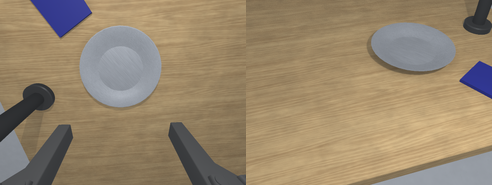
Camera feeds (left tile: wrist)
The image puts the spot at pixel x=213, y=97 at a depth of 44.9 cm.
Of the spot at pixel x=90, y=182 and the tile at x=62, y=13, the one with the larger depth is the spot at pixel x=90, y=182.
The distance of the tile at x=62, y=13 from the plate at x=120, y=66 is about 20.1 cm.
